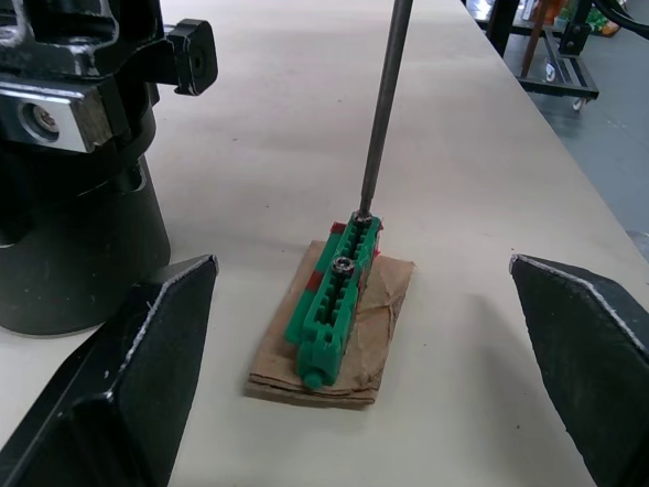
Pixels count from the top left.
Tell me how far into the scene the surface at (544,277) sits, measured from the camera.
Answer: About 0.086 m.
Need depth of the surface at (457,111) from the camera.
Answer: About 0.198 m.
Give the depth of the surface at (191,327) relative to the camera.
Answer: About 0.084 m.
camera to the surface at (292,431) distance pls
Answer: About 0.088 m.
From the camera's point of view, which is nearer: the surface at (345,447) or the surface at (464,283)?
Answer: The surface at (345,447).
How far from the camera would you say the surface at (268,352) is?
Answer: About 0.101 m.
